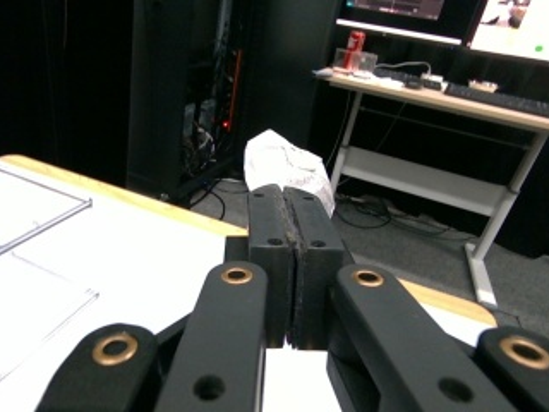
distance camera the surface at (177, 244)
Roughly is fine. 46 cm
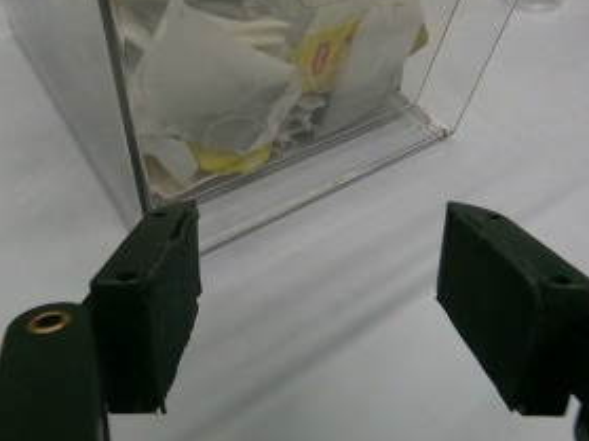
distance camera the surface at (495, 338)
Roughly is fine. 8 cm
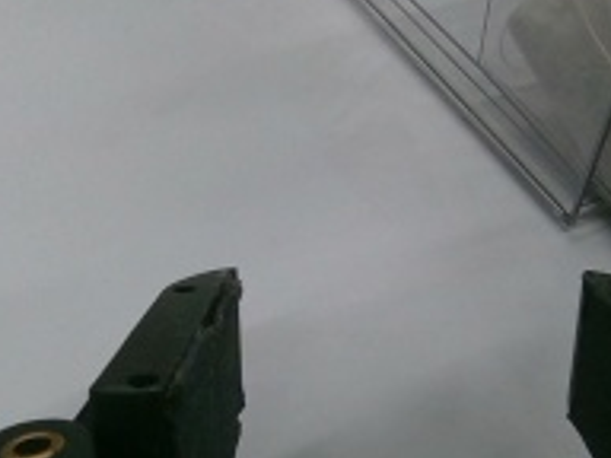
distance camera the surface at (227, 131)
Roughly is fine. 18 cm
